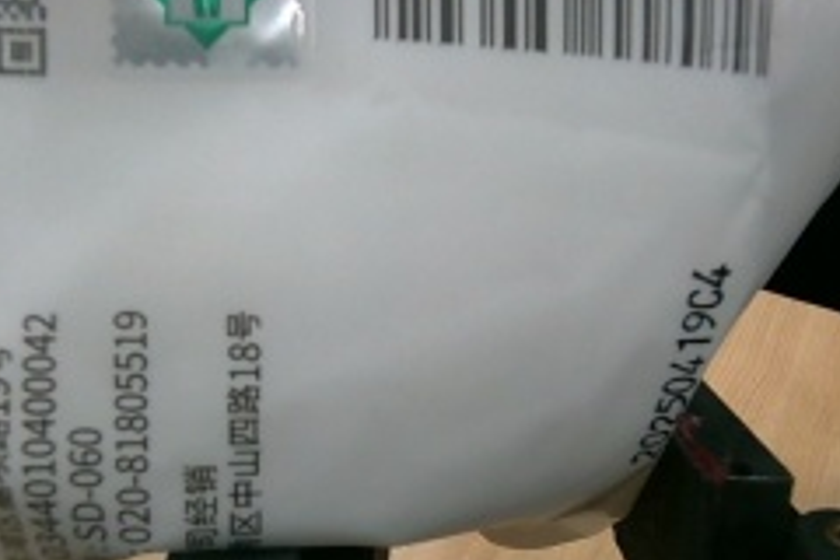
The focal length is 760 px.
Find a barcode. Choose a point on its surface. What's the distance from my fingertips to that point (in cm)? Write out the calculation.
Where the fingertips would meet: pixel (492, 422), depth ≈ 11.4 cm
Barcode: pixel (666, 8), depth ≈ 5.6 cm
Ahead = object depth - fingertip depth = 5.6 - 11.4 = -5.8 cm
Right of the fingertips ≈ 0.8 cm
Down from the fingertips ≈ -3.5 cm
Distance = √(ahead² + right² + down²) = √((-5.8)² + 0.8² + (-3.5)²) = 6.8 cm
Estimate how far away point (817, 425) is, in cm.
28.4
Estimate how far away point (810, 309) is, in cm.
35.8
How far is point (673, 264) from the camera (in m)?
0.060
